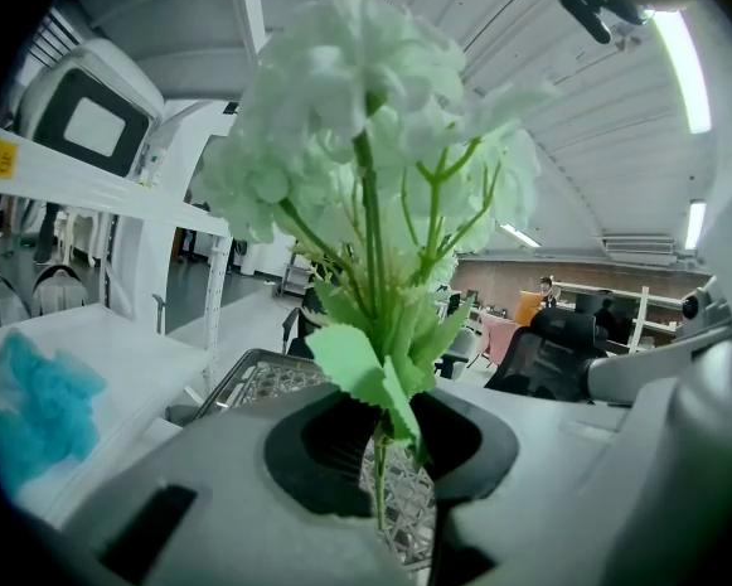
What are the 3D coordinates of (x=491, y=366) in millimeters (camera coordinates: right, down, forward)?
(2065, 1238, 2680)

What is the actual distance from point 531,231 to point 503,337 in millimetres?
2879

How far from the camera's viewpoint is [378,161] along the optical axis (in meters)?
0.066

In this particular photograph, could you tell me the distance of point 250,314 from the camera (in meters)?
2.302

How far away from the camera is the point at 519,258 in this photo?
396.5 cm

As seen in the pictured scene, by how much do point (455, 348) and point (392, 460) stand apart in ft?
3.180

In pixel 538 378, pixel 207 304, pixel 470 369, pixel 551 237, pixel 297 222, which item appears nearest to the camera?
pixel 297 222

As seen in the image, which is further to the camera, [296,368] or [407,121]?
[296,368]

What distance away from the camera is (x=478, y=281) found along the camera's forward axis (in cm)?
501.6

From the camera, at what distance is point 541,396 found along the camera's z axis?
0.588m

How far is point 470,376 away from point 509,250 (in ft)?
12.609

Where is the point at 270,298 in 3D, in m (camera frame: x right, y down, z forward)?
(-1.709, 0.099, 3.222)

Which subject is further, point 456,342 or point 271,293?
point 271,293

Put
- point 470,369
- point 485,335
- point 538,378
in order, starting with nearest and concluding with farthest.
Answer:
point 538,378
point 485,335
point 470,369

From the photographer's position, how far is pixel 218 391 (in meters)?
0.349

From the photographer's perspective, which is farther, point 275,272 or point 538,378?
point 275,272

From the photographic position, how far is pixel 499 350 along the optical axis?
2069 millimetres

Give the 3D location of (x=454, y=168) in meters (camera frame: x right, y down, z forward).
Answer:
(0.037, -0.053, 0.067)

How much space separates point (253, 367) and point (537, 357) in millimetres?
1184

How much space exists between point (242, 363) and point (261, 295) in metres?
2.608

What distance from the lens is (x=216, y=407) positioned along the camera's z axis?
309 millimetres

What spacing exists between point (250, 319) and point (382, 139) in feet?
8.888

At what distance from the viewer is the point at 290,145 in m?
0.064
